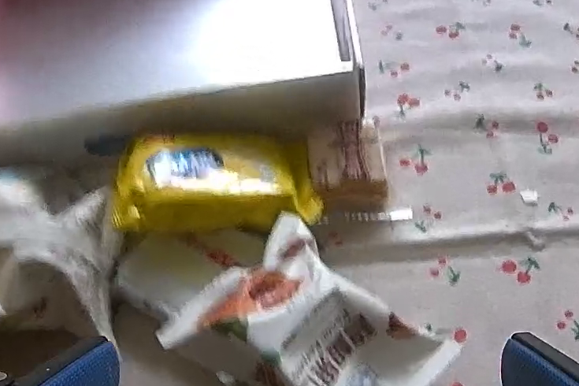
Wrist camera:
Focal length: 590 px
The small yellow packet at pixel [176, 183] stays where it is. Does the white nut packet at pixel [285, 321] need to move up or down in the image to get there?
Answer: Up.
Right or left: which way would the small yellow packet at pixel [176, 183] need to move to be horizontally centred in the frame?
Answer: Right.
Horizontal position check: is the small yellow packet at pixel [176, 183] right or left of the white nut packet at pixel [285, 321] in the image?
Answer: Left.
